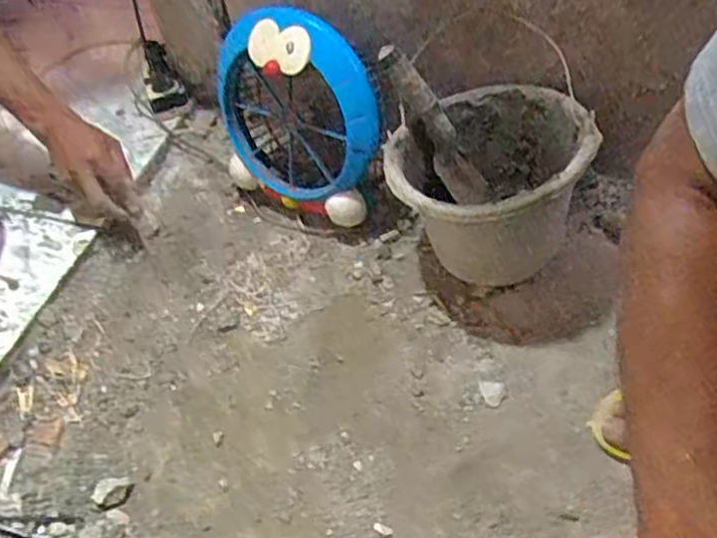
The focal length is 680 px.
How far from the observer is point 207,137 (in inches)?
40.76

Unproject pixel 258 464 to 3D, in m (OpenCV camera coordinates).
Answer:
(-0.106, 0.209, 0.722)

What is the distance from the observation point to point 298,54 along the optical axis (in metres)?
0.79

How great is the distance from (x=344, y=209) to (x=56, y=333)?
384 mm

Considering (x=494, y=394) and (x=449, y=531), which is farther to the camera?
(x=494, y=394)

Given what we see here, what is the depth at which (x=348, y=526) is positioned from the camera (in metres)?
0.67

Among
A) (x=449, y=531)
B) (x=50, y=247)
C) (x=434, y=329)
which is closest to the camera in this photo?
(x=449, y=531)

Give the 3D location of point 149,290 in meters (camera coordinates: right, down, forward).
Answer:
(-0.270, 0.029, 0.890)

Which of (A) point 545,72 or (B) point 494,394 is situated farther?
(A) point 545,72

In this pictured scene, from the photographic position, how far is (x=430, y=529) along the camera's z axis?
2.141 ft

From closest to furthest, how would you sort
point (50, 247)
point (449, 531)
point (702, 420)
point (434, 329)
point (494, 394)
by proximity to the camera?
1. point (702, 420)
2. point (449, 531)
3. point (494, 394)
4. point (434, 329)
5. point (50, 247)

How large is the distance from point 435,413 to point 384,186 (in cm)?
32.8

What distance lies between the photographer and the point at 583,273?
2.678 ft

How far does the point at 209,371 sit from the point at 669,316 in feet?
1.90

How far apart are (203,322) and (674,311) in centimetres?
61.7

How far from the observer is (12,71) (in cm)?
84.8

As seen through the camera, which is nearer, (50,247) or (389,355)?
(389,355)

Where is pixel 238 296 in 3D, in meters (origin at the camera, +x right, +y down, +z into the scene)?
(-0.150, 0.035, 0.858)

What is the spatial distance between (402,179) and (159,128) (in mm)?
480

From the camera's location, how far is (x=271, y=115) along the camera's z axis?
0.93 m

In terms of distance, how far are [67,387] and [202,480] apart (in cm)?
20.7

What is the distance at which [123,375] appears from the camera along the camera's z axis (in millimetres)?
802

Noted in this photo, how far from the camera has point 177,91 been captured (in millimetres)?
1027
